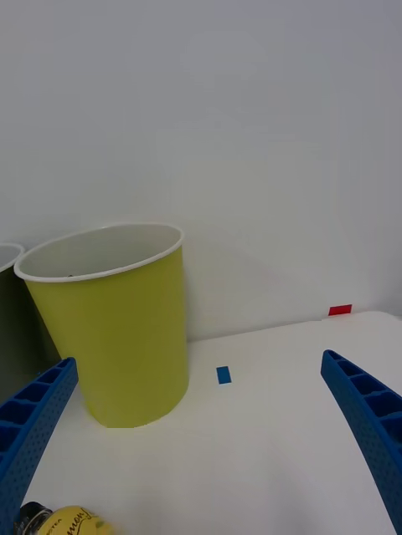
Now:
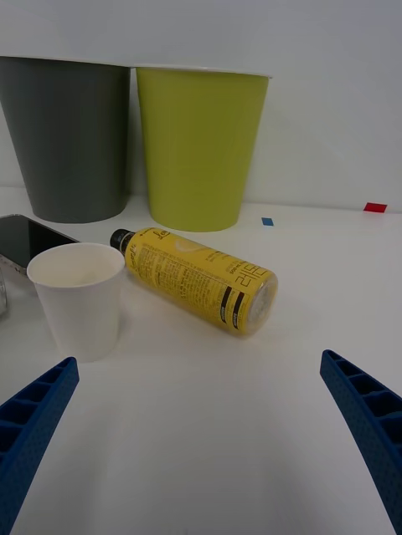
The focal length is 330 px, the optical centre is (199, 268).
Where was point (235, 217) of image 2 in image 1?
[185, 384]
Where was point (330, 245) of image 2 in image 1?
[301, 402]
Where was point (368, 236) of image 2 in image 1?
hidden
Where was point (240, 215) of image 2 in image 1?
[192, 368]
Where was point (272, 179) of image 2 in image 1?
[221, 309]
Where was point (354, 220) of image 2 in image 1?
[321, 339]
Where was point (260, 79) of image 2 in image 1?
[172, 256]
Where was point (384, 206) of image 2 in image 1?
[349, 306]
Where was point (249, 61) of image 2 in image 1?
[162, 205]
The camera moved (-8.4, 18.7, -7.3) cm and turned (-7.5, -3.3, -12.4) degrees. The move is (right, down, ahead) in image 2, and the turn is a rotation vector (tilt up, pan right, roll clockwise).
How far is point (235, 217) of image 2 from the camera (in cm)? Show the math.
In image 1: (185, 384)
Lens distortion: small
Without the rotation = (185, 384) rotated by (7.5, 3.3, 12.4) degrees = (185, 334)
Shift in y = 334 - 217 = 117 px
Pixels from centre = 334 - 268 = 66 px
Depth = (focal length · move down - pixels from centre · move ahead) / shift = (330 · 18.7 - 66 · (-7.3)) / 117 = (6171 - (-481.8)) / 117 = 6652.8 / 117 = 56.9 cm
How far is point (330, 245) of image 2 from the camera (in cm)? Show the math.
In image 1: (301, 402)
Lens distortion: small
Without the rotation = (301, 402) rotated by (7.5, 3.3, 12.4) degrees = (291, 376)
Shift in y = 376 - 245 = 131 px
Pixels from centre = 376 - 268 = 108 px
Depth = (focal length · move down - pixels from centre · move ahead) / shift = (330 · 18.7 - 108 · (-7.3)) / 131 = (6171 - (-788.4)) / 131 = 6959.4 / 131 = 53.1 cm
